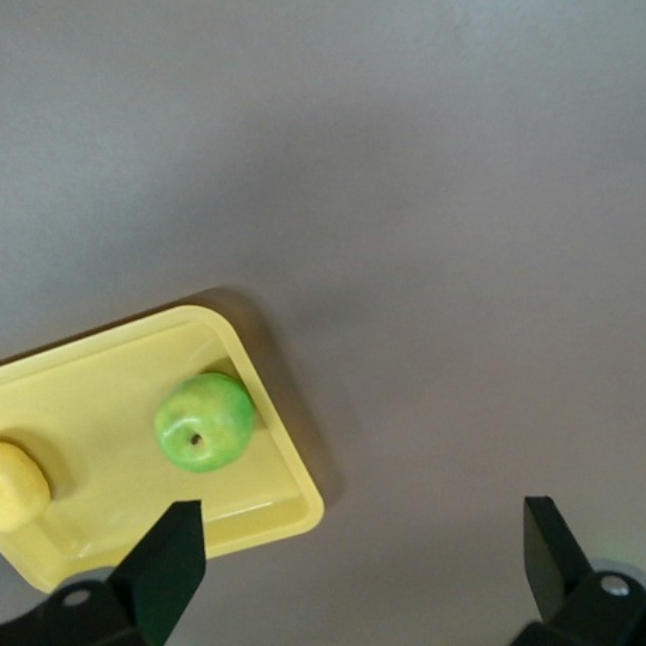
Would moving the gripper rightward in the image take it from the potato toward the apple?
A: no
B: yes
B

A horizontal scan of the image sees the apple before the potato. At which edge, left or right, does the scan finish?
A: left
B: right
A

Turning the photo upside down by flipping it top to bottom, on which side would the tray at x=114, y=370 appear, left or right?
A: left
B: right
A

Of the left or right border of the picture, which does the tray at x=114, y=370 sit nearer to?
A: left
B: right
A

